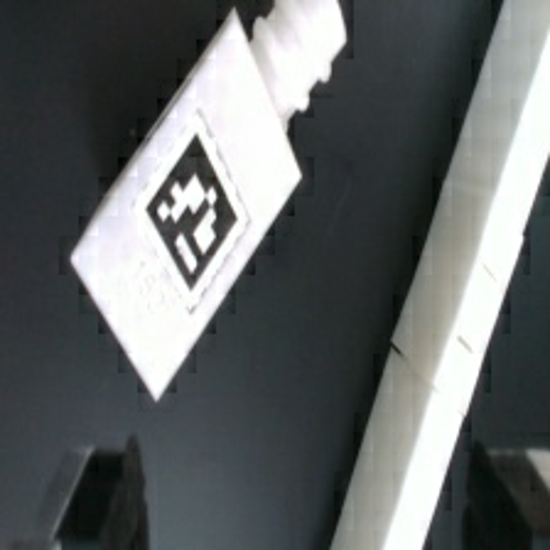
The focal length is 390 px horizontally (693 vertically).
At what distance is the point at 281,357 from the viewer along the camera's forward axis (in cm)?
17.5

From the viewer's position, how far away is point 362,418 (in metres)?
0.194

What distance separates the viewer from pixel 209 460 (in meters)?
0.171

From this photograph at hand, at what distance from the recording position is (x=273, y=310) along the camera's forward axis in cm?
17.1

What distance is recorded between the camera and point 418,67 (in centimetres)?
17.9

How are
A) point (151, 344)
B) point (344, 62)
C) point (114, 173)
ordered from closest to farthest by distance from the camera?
point (151, 344)
point (114, 173)
point (344, 62)

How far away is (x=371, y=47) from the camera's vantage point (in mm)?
170

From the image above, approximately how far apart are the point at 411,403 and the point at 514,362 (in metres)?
0.089

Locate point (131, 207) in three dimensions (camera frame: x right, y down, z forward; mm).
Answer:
(-44, -10, 115)

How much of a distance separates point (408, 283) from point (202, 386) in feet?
0.339

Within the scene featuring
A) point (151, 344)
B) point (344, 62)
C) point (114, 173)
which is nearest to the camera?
point (151, 344)

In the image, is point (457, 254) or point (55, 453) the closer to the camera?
point (55, 453)

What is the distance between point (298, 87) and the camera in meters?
0.132

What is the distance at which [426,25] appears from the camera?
6.96 inches

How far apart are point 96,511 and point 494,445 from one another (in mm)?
224

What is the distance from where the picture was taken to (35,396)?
0.145m

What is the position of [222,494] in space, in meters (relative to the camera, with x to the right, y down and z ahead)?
(-0.026, 0.057, 0.175)

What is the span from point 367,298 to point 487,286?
0.167ft

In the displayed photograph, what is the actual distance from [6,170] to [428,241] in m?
0.176

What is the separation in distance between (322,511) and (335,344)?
0.160 feet

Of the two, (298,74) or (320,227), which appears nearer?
(298,74)

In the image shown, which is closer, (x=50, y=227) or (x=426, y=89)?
(x=50, y=227)

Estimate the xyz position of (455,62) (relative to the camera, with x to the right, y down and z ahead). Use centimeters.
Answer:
(8.3, -5.5, 18.4)
